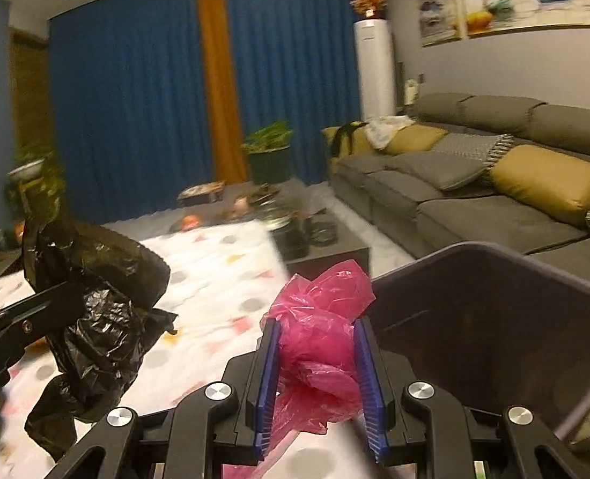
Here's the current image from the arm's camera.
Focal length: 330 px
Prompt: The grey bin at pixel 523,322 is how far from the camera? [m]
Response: 0.27

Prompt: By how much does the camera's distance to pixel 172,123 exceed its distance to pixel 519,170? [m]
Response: 1.64

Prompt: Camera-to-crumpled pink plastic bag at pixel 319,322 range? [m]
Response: 0.12

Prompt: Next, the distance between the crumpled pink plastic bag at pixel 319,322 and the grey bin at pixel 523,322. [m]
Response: 0.27

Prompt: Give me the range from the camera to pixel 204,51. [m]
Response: 2.76

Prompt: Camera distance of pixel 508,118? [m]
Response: 1.58

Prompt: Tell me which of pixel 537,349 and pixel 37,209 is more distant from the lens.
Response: pixel 37,209

